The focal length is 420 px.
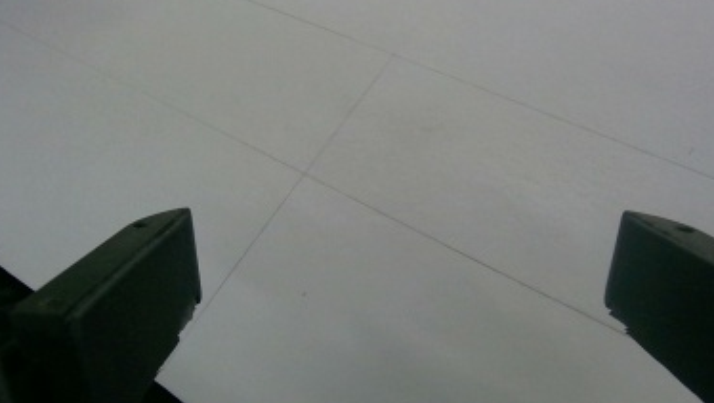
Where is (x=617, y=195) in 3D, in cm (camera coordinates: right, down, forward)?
(12.3, -0.3, 19.4)

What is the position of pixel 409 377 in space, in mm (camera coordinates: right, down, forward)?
(21, 69, 163)

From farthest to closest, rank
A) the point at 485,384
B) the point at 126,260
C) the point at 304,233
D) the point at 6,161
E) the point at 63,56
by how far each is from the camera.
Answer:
the point at 63,56
the point at 6,161
the point at 304,233
the point at 485,384
the point at 126,260

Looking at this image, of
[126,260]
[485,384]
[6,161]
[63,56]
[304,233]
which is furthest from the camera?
[63,56]

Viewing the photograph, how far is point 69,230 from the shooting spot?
0.200m

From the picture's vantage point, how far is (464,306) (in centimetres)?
17.4

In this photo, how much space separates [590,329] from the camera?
0.167 metres

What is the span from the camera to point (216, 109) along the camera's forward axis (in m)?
0.230

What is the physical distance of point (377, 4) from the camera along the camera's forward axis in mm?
263

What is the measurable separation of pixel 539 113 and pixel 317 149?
4.66 inches

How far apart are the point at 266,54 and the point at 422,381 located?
19.6 cm

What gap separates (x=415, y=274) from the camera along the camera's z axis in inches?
7.17

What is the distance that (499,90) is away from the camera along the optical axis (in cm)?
22.6

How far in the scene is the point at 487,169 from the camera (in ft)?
0.670

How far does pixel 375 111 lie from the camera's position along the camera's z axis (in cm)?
22.3

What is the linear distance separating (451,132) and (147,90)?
0.173 m

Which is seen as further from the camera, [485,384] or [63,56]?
[63,56]

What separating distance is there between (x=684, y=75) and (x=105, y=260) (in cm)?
28.2

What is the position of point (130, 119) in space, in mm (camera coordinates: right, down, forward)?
(-125, -45, 230)

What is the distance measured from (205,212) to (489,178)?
13.9 cm

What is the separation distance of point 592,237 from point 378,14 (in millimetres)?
178

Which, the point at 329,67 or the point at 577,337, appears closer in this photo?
the point at 577,337

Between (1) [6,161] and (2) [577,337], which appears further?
(1) [6,161]
